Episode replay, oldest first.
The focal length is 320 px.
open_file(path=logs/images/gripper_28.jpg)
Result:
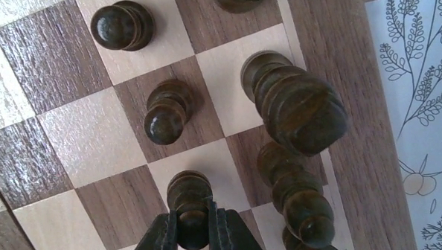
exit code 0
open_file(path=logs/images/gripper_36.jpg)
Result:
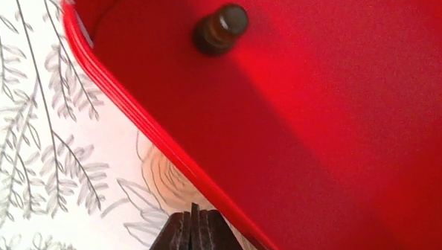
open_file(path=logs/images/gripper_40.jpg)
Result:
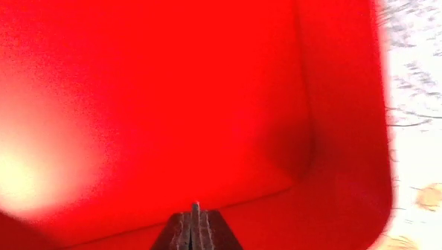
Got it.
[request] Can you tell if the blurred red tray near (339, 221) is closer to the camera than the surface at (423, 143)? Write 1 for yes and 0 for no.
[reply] 1
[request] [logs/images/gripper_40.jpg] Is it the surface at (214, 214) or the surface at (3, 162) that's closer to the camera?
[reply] the surface at (214, 214)
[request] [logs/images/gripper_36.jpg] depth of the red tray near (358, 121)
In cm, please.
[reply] approximately 13.8 cm
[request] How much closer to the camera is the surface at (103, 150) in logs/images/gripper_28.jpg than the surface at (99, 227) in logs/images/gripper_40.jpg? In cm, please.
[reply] 3.1 cm
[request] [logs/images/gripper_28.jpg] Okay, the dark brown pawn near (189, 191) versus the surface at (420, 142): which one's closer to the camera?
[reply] the dark brown pawn near (189, 191)
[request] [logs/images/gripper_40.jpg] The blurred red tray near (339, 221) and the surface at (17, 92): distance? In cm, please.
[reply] approximately 14.0 cm
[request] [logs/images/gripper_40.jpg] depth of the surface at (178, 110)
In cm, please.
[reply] approximately 14.0 cm
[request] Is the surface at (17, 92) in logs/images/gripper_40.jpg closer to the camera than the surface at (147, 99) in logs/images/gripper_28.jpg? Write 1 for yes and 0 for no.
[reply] 0
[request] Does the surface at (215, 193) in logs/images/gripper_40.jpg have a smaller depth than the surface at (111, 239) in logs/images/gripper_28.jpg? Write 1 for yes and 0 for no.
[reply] 0
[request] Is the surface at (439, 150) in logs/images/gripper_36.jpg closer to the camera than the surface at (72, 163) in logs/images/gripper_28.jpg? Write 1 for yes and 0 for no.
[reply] 0
